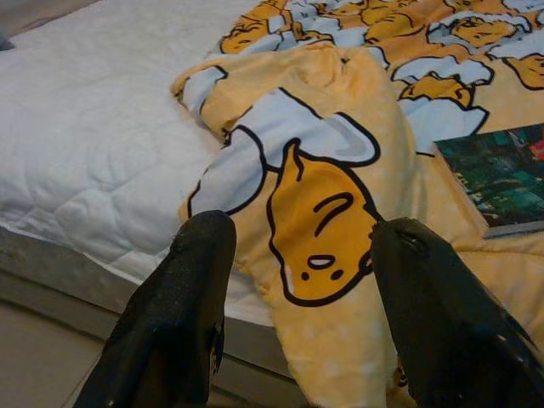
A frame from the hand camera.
Query: Which is closer to where the photo was taken from, the point at (93, 184) or the point at (303, 32)? Use a full sentence.
Result: Between the point at (93, 184) and the point at (303, 32), the one that comes first in depth is the point at (93, 184).
Query: So how far away from us is the point at (206, 218) in this picture? Use a full sentence.
Result: The depth of the point at (206, 218) is 10 cm.
Query: Which of these two is further from the camera: the point at (114, 115), the point at (152, 47)? Use a full sentence.
Result: As for the point at (114, 115) and the point at (152, 47), the farther away is the point at (152, 47).
